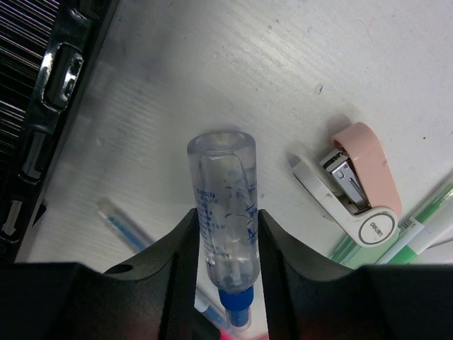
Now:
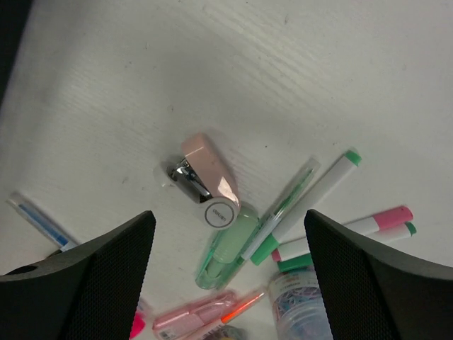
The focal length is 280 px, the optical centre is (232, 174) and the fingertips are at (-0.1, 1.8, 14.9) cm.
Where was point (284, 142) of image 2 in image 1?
[445, 133]
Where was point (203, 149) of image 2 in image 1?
[374, 146]
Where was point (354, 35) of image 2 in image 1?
out of view
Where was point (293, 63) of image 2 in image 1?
out of view
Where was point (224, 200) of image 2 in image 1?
[387, 211]
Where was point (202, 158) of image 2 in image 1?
[372, 157]
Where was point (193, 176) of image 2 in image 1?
[350, 181]
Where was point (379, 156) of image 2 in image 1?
out of view
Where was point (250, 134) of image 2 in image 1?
[410, 122]
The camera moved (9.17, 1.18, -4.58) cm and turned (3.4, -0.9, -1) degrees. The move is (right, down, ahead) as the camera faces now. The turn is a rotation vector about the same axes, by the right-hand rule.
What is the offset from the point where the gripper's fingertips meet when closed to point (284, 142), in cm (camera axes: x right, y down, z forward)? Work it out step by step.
Same point in image 1: (445, 133)
Lens distortion: small
Corrected for the turn = (445, 133) rotated by (-3.4, 0.9, 1) degrees = (451, 153)
Parallax in x = 451 - 284 = 167 px
Pixels from centre = 451 - 232 = 219 px
Depth = (focal length × move right - pixels from centre × move ahead) / parallax = (280 × 9.17 - 219 × (-4.58)) / 167 = (2567.6 - (-1003.02)) / 167 = 3570.62 / 167 = 21.4 cm
Right of the camera = (x - centre x) × depth / focal length = (284 - 232) × 21.4 / 280 = 4.0 cm
Down from the camera = (y - centre y) × depth / focal length = (142 - 174) × 21.4 / 280 = -2.4 cm
Offset = (right, down, depth) - fingertips = (4.0, -2.4, 21.4) - (-0.1, 1.8, 14.9) = (4.1, -4.2, 6.5) cm
Between the fingers? no
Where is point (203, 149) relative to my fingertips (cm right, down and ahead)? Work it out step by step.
Same point in image 1: (374, 146)
Lens distortion: small
Corrected for the turn = (374, 146) rotated by (-3.4, 0.9, 1) degrees = (379, 165)
Parallax in x = 379 - 203 = 176 px
Pixels from centre = 379 - 232 = 147 px
Depth = (focal length × move right - pixels from centre × move ahead) / parallax = (280 × 9.17 - 147 × (-4.58)) / 176 = (2567.6 - (-673.26)) / 176 = 3240.86 / 176 = 18.4 cm
Right of the camera = (x - centre x) × depth / focal length = (203 - 232) × 18.4 / 280 = -1.9 cm
Down from the camera = (y - centre y) × depth / focal length = (149 - 174) × 18.4 / 280 = -1.6 cm
Offset = (right, down, depth) - fingertips = (-1.9, -1.6, 18.4) - (-0.1, 1.8, 14.9) = (-1.8, -3.4, 3.5) cm
Between the fingers? no
